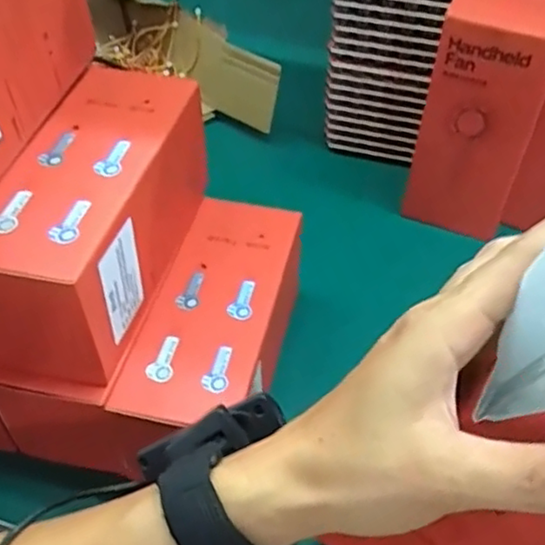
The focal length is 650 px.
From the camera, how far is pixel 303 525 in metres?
0.23

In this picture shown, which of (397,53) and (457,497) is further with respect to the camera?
(397,53)

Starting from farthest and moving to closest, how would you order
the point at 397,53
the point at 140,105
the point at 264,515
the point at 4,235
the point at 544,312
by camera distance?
the point at 397,53, the point at 140,105, the point at 4,235, the point at 264,515, the point at 544,312

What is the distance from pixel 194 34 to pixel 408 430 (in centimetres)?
59.0

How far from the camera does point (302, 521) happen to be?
0.748 ft

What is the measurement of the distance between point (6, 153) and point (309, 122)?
1.204 ft

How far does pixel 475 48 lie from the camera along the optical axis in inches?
18.01

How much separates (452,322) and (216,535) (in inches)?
4.71

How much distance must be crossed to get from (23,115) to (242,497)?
25.0cm

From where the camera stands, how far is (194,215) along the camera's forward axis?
45.6 cm

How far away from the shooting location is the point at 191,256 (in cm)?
43.1

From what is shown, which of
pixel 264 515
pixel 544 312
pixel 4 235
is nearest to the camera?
pixel 544 312

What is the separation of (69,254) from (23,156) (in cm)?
8.1

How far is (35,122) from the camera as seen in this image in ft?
1.23

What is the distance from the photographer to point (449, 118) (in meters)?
0.51

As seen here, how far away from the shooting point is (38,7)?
1.206ft

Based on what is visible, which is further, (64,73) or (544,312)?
(64,73)

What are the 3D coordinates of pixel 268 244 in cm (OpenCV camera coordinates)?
(-0.3, -1.9, 44.1)

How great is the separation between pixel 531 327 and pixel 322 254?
406 mm

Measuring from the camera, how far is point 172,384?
1.203 ft

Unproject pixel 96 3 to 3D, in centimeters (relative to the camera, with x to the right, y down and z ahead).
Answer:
(-19.1, -29.1, 72.8)

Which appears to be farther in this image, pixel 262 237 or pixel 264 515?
pixel 262 237

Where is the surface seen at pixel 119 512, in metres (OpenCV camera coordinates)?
(-0.061, 0.096, 0.254)
